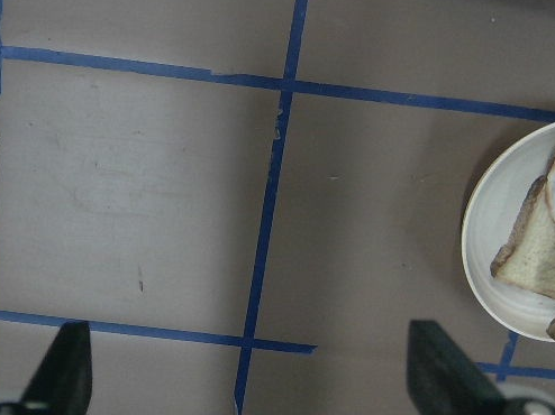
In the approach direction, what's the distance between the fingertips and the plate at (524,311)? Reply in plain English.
Looks like 28.8 centimetres.
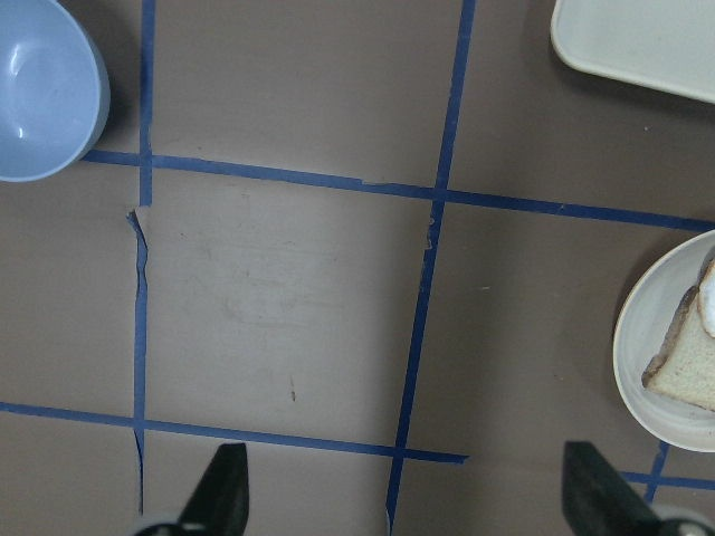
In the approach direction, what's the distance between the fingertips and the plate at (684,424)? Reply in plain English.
Looks like 28.8 centimetres.
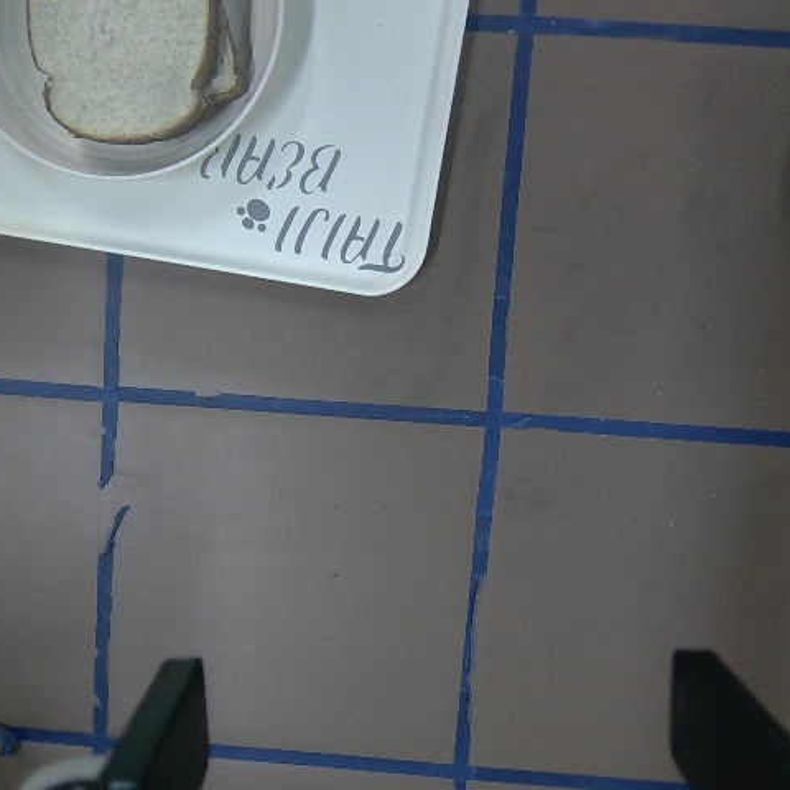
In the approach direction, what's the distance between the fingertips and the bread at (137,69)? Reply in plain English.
Looks like 31.3 centimetres.
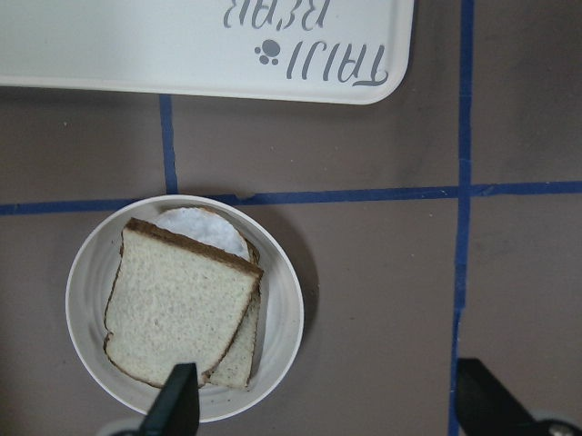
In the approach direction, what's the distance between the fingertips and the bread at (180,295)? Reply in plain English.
Looks like 16.9 centimetres.
